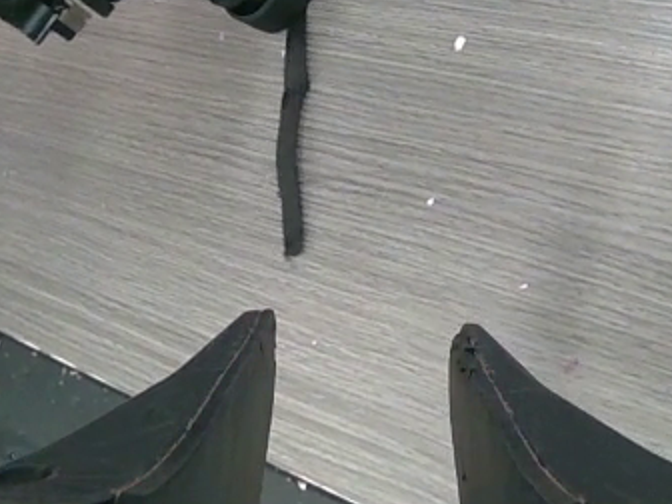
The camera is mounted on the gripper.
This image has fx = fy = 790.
Which sits closer to the camera, the point at (385, 235) or the point at (225, 373), in this frame?
Answer: The point at (225, 373) is the nearer one.
Find the distance between the point at (211, 145) and the camera.
Answer: Somewhere near 14.0 inches.
Check: the point at (19, 53) nearer than 12 inches to camera?
Answer: nope
Is the point at (85, 237) more than 20 inches from where the picture was taken?
Answer: nope
So how far away from us is the point at (43, 51) in this picture?
Answer: Close to 16.1 inches.
Depth estimate for the point at (59, 209), please.
Answer: Close to 15.7 inches.
